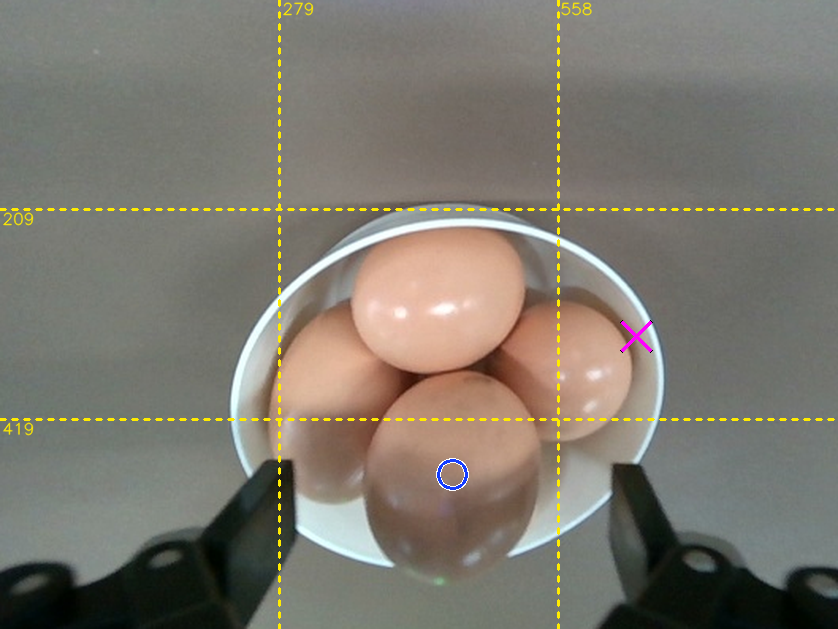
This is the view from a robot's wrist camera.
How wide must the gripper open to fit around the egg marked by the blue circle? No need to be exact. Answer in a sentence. The egg marked by the blue circle has a width of 0.04 m.
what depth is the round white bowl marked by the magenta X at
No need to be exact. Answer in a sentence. Looking through the camera, the round white bowl marked by the magenta X is about 0.18 m away.
